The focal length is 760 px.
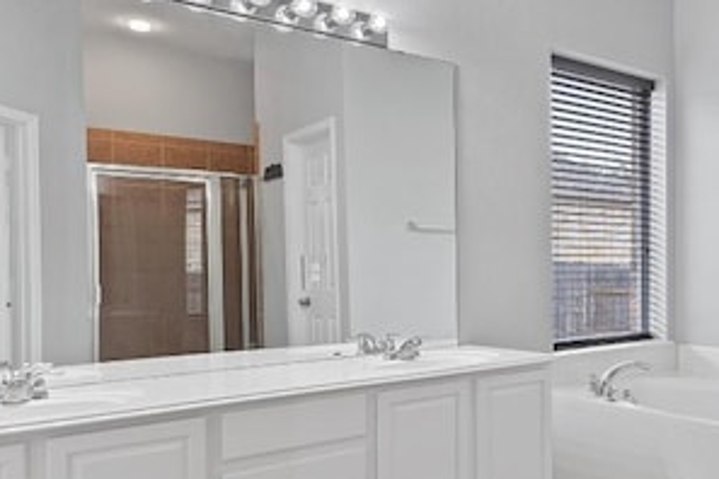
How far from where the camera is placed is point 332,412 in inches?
87.5

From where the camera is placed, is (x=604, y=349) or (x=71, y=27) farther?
(x=604, y=349)

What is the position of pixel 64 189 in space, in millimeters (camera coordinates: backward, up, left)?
(-2433, 136, 821)

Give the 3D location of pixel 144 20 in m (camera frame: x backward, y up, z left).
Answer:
(-2.60, 0.68, 0.64)

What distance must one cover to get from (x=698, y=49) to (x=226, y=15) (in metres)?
2.46

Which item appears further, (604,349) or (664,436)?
(604,349)

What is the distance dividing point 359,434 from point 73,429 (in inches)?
30.0

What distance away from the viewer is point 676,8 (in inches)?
154

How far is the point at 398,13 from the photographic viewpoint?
307cm

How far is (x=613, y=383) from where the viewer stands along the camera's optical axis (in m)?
3.55

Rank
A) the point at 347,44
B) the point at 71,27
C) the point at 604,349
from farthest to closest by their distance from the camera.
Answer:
the point at 604,349 → the point at 347,44 → the point at 71,27

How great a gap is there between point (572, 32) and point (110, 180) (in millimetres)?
2199

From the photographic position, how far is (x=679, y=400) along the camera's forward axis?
349 centimetres

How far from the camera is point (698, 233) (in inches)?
148

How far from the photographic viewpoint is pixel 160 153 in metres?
2.60

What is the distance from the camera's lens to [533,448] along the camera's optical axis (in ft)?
8.54

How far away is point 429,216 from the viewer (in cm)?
310

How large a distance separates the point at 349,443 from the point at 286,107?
122 centimetres

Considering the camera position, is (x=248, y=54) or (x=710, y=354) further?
(x=710, y=354)

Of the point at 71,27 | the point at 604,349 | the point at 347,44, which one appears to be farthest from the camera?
the point at 604,349

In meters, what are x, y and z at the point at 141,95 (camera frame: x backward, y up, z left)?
(-2.59, 0.44, 0.65)

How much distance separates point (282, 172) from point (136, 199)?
48 centimetres

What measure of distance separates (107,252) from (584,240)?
2.22 metres
